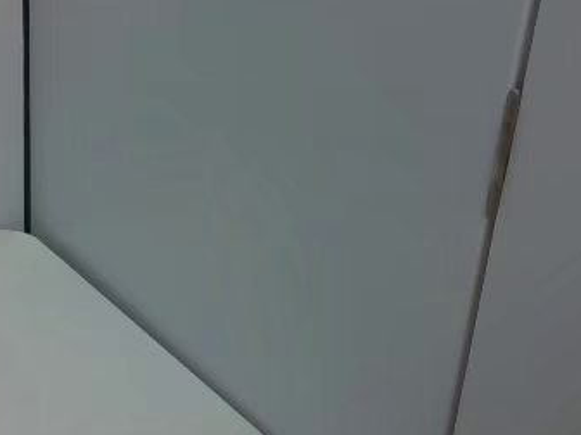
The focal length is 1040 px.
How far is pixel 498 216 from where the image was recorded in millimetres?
379

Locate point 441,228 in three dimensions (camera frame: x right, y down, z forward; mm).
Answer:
(57, 4, 402)

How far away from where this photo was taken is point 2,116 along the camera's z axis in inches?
27.17

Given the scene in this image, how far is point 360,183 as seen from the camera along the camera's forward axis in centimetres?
43.5

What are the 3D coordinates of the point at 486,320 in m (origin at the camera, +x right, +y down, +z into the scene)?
(0.072, 0.038, 0.392)

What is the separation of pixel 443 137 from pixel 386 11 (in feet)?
0.18

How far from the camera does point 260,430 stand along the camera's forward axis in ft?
1.74

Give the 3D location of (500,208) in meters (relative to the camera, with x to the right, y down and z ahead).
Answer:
(0.074, -0.003, 0.377)

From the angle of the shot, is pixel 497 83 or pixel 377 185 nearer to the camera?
pixel 497 83

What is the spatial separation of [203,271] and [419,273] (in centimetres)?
16.5

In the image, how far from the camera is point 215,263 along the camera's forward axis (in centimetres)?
53.9

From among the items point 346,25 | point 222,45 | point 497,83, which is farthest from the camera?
point 222,45

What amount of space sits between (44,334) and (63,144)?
0.14 m

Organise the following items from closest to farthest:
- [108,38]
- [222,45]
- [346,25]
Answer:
1. [346,25]
2. [222,45]
3. [108,38]

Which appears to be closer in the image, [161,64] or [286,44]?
[286,44]

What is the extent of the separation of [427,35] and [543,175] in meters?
0.07

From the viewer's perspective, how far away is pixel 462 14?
1.230 feet

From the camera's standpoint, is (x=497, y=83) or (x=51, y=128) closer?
(x=497, y=83)

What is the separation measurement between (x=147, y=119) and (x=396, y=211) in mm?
200

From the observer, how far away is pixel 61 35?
64.1cm

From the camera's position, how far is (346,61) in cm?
42.9

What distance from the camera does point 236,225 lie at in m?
0.52

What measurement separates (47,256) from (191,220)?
6.76 inches
